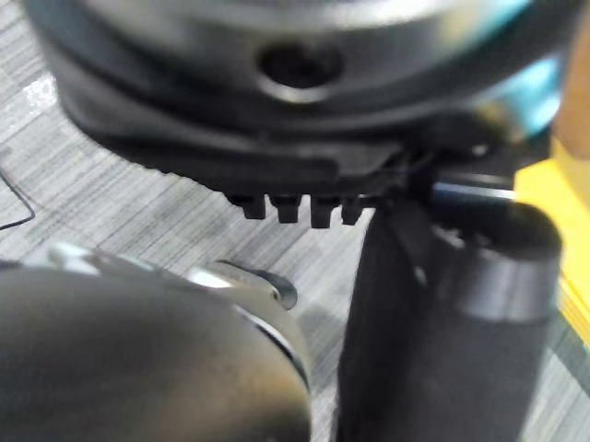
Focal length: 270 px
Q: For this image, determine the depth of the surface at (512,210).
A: It's about 0.046 metres away.
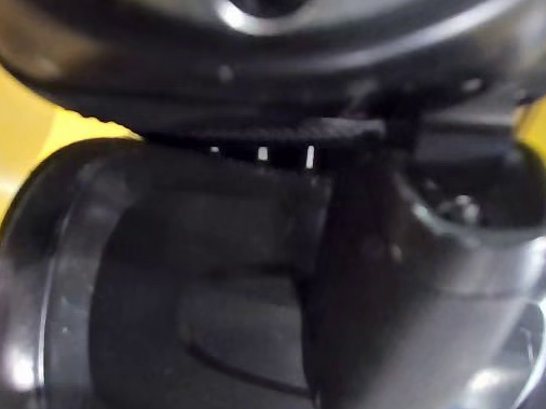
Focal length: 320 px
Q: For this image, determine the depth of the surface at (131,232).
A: It's about 0.100 metres away.
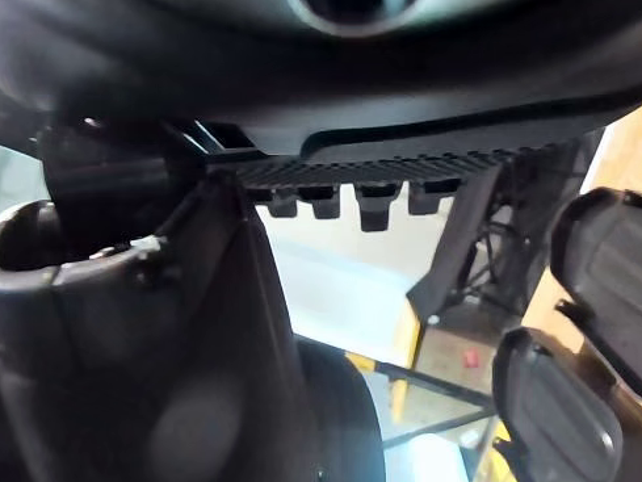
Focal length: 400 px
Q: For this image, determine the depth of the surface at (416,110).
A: It's about 0.062 metres away.
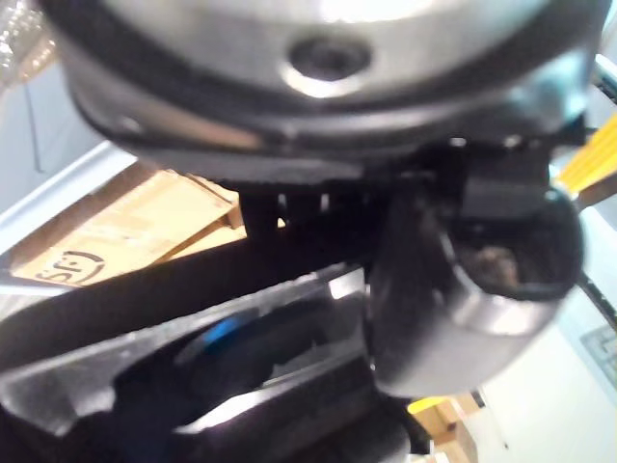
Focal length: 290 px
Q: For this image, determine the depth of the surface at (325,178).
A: It's about 0.061 metres away.
